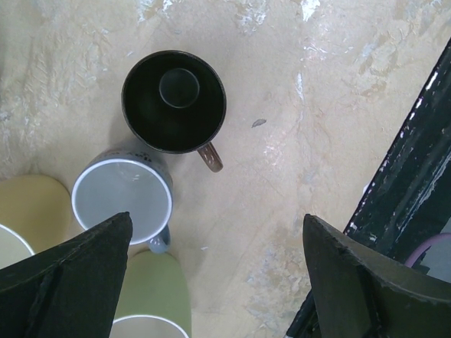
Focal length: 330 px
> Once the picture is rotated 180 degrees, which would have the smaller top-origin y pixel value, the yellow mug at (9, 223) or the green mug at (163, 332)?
the green mug
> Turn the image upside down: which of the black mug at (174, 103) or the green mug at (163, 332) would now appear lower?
the black mug
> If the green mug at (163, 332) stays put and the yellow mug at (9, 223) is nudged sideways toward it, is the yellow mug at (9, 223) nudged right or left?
right
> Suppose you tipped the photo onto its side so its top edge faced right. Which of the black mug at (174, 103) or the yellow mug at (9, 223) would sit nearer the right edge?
the black mug
